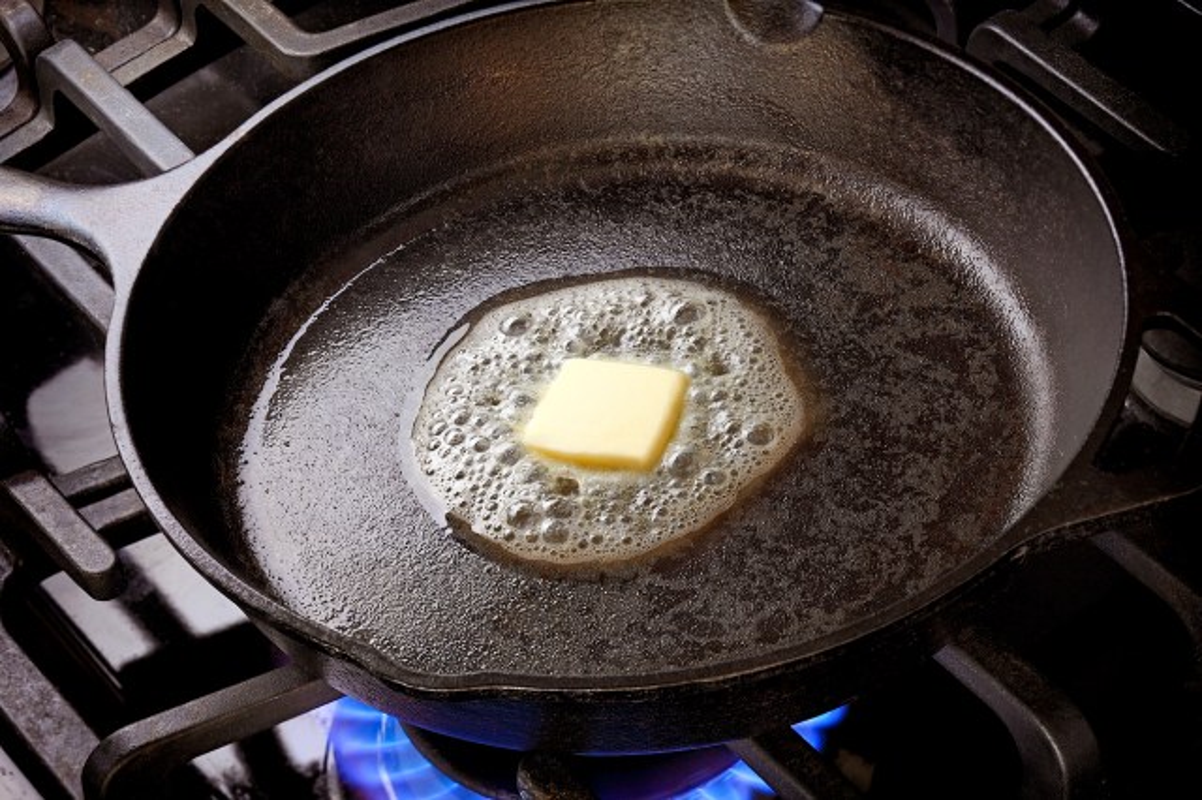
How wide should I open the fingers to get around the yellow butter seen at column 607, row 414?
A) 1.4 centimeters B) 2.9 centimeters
B)
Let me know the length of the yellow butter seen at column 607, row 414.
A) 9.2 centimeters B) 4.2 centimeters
B)
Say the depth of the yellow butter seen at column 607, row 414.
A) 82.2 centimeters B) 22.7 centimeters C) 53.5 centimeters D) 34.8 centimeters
C)
